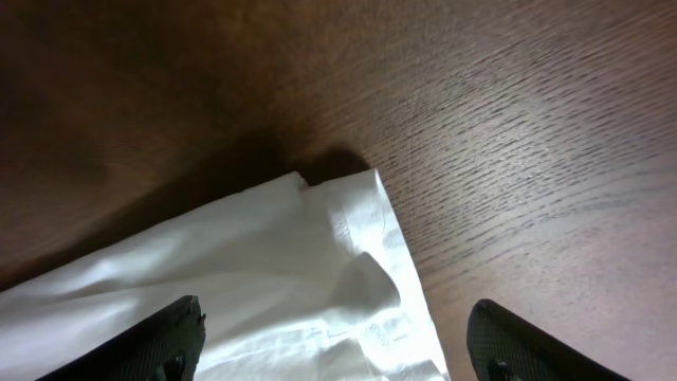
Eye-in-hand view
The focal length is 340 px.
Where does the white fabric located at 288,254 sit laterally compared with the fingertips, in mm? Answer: Left by 20 mm
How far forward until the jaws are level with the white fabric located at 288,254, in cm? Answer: 5 cm
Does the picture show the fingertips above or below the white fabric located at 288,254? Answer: Below
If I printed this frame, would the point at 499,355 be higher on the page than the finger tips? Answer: No
